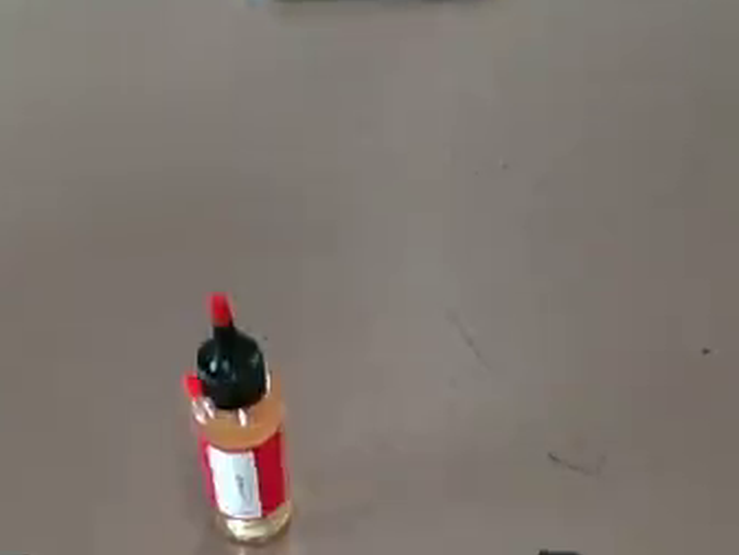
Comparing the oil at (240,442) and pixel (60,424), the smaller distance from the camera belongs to the oil at (240,442).
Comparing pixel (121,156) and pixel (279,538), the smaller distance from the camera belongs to pixel (279,538).
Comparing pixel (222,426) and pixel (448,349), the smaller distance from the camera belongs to pixel (222,426).
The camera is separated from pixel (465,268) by 452 mm.
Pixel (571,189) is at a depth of 497 mm.
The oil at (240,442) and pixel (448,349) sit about 149 mm from each other.
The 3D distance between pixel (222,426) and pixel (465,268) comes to 199 mm.
